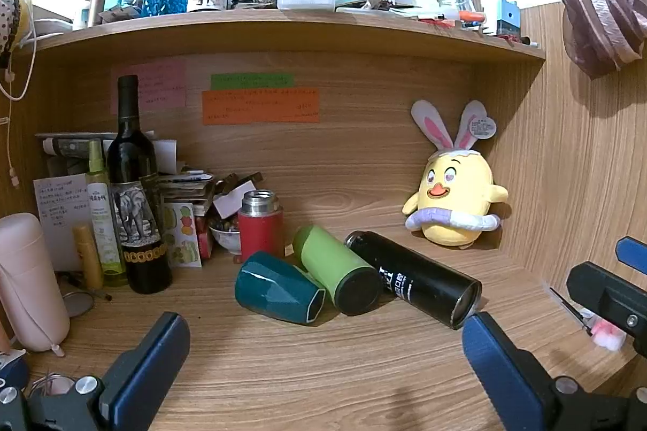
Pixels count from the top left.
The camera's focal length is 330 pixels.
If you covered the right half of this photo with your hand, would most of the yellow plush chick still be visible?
no
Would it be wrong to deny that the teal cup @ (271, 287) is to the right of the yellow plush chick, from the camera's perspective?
no
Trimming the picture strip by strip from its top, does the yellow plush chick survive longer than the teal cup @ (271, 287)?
no
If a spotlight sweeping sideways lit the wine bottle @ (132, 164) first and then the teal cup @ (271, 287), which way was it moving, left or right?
right
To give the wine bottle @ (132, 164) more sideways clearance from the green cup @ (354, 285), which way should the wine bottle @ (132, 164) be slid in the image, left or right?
left
